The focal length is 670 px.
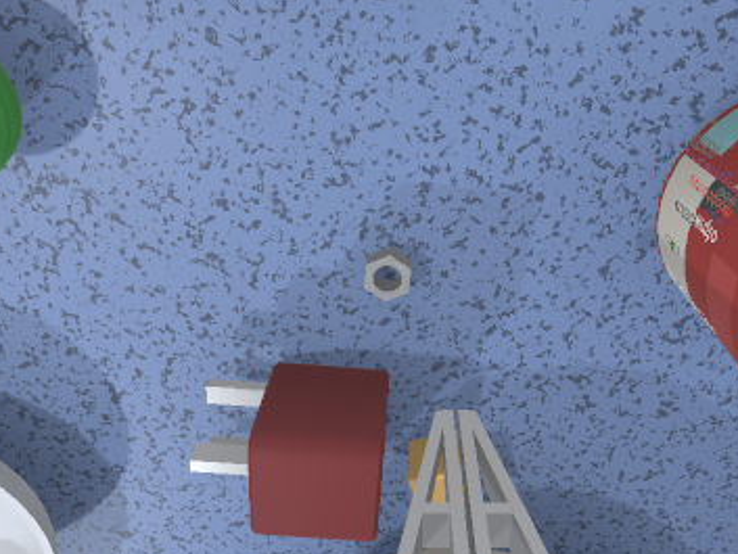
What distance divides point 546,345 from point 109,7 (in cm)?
15.2

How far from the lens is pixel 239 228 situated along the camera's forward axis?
19.6 centimetres

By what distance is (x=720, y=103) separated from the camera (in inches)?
6.73

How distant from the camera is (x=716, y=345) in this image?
202 millimetres

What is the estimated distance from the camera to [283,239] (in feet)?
0.644

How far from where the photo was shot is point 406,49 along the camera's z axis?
0.562 ft

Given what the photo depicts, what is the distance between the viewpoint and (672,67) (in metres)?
0.168

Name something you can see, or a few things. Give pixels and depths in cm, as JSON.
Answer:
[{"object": "plug", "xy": [306, 450], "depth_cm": 17.7}, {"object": "nut", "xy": [381, 285], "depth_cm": 19.7}]

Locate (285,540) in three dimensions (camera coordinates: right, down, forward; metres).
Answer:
(-0.031, 0.098, 0.249)

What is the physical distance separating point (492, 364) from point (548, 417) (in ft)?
0.093

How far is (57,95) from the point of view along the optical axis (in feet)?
0.600

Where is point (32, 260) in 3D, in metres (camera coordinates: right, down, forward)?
(-0.098, -0.005, 0.205)

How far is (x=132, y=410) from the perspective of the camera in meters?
0.227
